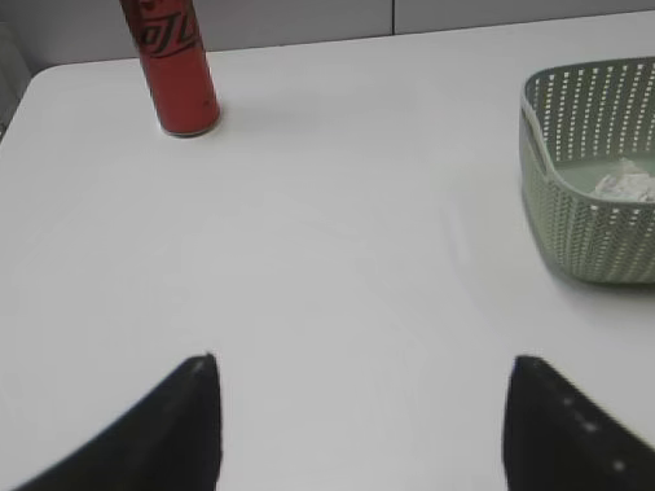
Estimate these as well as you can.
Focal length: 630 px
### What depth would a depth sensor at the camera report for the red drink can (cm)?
50.9 cm.

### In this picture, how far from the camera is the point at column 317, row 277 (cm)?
44.9 cm.

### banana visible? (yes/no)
No.

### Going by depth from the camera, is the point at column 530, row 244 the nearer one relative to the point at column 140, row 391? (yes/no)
No.

